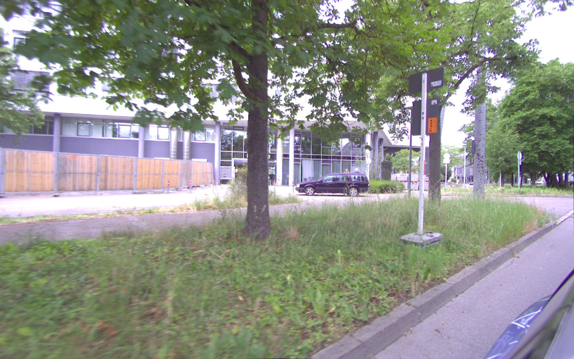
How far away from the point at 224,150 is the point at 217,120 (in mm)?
33795

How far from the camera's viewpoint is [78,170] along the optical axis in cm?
1607

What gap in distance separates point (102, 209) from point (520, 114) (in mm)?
31443

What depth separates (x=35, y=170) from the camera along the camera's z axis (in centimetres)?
1463

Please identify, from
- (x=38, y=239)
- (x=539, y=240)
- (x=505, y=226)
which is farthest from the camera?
(x=539, y=240)

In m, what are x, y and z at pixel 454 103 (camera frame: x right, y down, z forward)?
(4.38, -1.79, 7.58)

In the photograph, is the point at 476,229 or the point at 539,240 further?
the point at 539,240

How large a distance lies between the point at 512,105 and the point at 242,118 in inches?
1060

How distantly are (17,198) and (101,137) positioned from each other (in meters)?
17.7

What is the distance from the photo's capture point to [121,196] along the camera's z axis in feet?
53.7

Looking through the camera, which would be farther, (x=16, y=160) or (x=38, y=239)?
(x=16, y=160)

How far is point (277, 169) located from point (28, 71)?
29.4 metres

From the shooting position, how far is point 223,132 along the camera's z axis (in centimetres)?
3616

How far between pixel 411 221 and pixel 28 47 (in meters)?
6.05

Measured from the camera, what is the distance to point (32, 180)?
1454cm

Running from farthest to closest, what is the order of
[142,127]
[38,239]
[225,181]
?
[225,181] > [38,239] > [142,127]

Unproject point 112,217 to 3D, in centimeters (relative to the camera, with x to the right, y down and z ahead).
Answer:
(-481, 111, 836)

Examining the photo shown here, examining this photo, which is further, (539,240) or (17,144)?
(17,144)

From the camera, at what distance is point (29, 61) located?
2.22 m

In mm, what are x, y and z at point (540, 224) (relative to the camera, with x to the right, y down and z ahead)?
(6960, 1250, 8027)

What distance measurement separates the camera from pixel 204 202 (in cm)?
1045

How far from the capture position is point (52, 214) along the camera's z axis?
9368mm

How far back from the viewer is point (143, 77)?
2.47 meters
